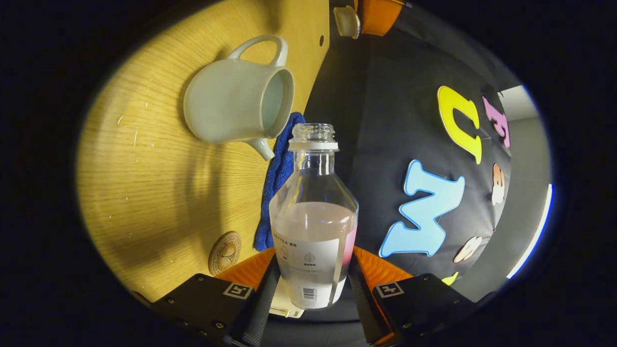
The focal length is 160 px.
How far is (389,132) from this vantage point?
415 mm

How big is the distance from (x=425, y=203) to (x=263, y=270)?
20.27 inches

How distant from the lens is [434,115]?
39.3 centimetres

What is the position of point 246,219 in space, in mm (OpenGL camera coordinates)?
(-108, -90, -250)

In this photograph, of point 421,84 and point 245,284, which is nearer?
point 245,284

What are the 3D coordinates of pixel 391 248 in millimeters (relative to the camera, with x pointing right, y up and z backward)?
(273, -280, -414)

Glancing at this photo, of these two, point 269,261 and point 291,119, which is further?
point 291,119

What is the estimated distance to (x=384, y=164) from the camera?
41.6 cm

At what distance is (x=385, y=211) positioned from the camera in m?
0.415

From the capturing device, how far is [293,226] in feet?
0.250

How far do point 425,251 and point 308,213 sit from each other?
62.6 cm

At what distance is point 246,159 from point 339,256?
196 mm

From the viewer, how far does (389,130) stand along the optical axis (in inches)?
16.36

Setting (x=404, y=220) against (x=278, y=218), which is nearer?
(x=278, y=218)

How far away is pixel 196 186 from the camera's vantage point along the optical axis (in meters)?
0.124

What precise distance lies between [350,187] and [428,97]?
1.684ft

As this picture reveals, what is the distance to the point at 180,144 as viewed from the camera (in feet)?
0.311
